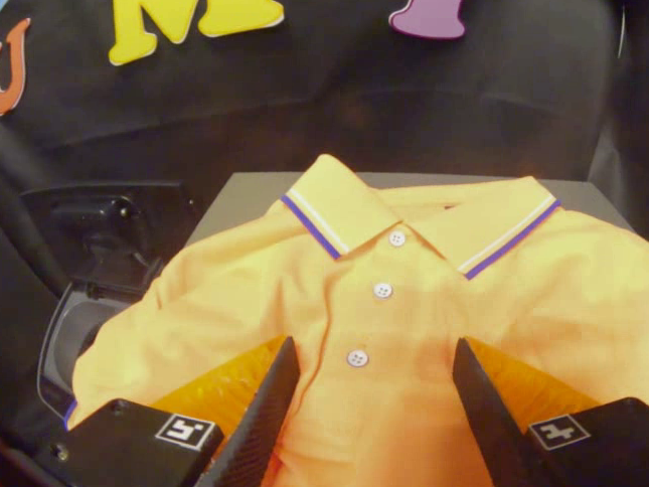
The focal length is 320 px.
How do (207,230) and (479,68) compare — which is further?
(479,68)

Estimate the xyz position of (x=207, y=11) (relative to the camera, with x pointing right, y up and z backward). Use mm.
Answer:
(-228, 436, -380)

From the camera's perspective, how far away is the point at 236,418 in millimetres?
91

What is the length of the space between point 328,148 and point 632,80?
2.003 feet

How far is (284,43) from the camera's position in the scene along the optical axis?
0.448 meters

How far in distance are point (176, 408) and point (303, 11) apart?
58.6 centimetres

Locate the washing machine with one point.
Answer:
[75, 335]

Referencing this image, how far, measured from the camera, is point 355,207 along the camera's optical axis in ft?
0.611

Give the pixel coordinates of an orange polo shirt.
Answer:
(372,330)

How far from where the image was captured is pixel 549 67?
0.376 m

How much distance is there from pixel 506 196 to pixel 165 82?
0.621m

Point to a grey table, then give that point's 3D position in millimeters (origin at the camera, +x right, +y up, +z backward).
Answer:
[252, 194], at (-65, 48, -280)

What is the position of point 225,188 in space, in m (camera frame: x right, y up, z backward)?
(-0.095, 0.057, -0.294)

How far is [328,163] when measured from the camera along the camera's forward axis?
20.2 centimetres

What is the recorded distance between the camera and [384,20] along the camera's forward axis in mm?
406

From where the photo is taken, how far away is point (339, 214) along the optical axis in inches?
7.29

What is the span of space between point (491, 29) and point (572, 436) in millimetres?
626

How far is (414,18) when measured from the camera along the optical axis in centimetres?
39.7

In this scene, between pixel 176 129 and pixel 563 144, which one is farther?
pixel 176 129

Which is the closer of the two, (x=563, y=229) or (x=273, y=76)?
(x=563, y=229)
